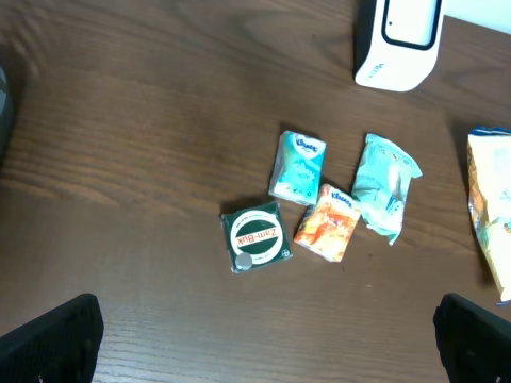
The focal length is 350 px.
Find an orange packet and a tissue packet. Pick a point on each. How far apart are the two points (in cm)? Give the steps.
Orange packet: at (330, 219), depth ≈ 37.6 cm
Tissue packet: at (386, 169), depth ≈ 40.0 cm
Difference across the image ≈ 9.0 cm
Depth difference = 40.0 − 37.6 = 2.4 cm
Distance = √(difference across the image² + depth difference²) = √(9.0² + 2.4²) = 9.3 cm
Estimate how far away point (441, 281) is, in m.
0.427
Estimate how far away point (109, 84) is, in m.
0.383
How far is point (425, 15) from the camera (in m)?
0.406
